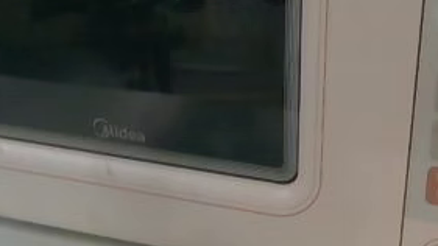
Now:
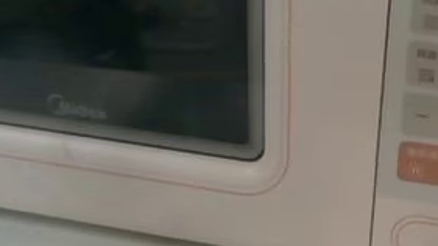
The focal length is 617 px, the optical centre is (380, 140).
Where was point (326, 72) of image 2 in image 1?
[359, 100]
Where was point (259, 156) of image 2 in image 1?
[293, 179]
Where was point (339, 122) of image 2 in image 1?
[370, 147]
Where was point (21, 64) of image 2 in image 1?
[69, 89]
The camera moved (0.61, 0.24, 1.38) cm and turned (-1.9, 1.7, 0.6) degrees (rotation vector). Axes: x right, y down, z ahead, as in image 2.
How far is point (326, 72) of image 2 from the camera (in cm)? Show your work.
Same point in image 1: (359, 100)
Lens distortion: small
Corrected for the turn = (359, 100) rotated by (1.9, -1.7, -0.6) degrees = (340, 80)
Parallax in x = 340 − 326 = 14 px
Pixels from centre = 340 − 380 = -40 px
Depth = (focal length × move right − pixels from centre × move ahead) ÷ parallax = (617 × 0.61 − (-40) × 1.38) ÷ 14 = (376.37 − (-55.2)) ÷ 14 = 431.57 ÷ 14 = 30.8 cm
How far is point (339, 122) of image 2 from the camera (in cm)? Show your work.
Same point in image 1: (370, 147)
Lens distortion: small
Corrected for the turn = (370, 147) rotated by (1.9, -1.7, -0.6) degrees = (352, 127)
Parallax in x = 352 − 339 = 13 px
Pixels from centre = 352 − 380 = -28 px
Depth = (focal length × move right − pixels from centre × move ahead) ÷ parallax = (617 × 0.61 − (-28) × 1.38) ÷ 13 = (376.37 − (-38.64)) ÷ 13 = 415.01 ÷ 13 = 31.9 cm
